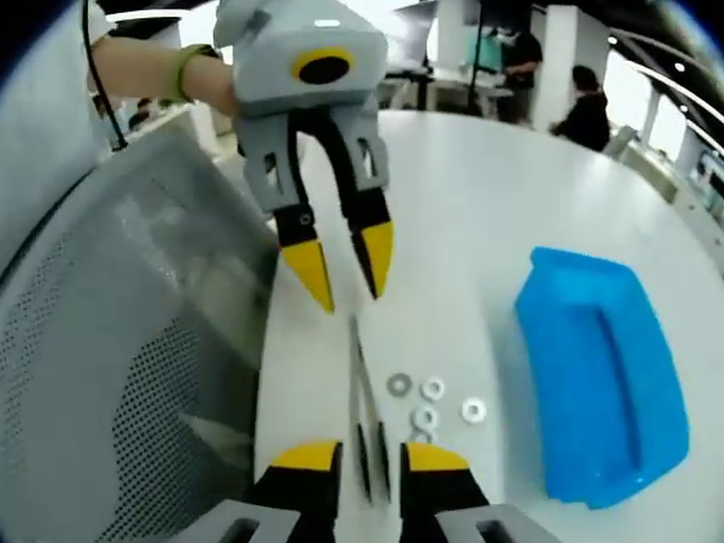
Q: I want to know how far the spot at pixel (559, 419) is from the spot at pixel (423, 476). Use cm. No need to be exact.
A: 11
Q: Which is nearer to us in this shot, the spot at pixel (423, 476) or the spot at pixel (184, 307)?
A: spot at pixel (423, 476)
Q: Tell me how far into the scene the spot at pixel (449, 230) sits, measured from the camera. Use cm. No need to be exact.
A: 26
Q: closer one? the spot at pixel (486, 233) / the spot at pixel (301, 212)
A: spot at pixel (301, 212)
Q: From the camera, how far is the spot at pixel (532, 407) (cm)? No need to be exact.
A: 14
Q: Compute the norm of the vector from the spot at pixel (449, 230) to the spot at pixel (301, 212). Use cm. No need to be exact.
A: 16
